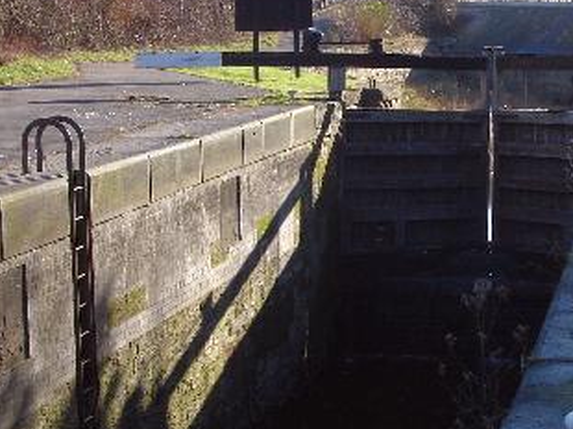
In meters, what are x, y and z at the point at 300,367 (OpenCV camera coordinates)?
(0.12, 1.36, 12.28)

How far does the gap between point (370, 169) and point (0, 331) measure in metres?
9.18

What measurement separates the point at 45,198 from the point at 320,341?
656 cm

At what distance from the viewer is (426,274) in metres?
15.2

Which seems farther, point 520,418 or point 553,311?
point 553,311

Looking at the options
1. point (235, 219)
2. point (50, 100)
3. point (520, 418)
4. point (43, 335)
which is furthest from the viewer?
point (50, 100)

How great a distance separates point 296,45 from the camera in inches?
643

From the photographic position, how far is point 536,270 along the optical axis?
600 inches

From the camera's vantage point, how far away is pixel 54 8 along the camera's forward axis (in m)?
23.5

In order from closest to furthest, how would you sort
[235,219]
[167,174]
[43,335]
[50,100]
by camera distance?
[43,335]
[167,174]
[235,219]
[50,100]

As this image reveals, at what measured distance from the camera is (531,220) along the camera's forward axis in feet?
50.7

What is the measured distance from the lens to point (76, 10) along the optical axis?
24.7 metres

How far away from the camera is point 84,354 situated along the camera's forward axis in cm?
723

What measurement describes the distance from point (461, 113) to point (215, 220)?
6505mm

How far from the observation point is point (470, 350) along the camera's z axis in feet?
44.1

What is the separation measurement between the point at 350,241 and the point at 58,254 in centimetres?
819

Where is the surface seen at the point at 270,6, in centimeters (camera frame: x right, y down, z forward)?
(-19, -261, 1734)

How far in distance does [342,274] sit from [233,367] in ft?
15.2

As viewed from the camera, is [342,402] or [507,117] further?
[507,117]

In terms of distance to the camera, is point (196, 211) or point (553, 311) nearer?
point (553, 311)

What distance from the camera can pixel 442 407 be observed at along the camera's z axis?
1143cm

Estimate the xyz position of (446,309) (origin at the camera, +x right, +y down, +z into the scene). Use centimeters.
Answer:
(172, 102, 1469)

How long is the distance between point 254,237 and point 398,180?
15.2ft
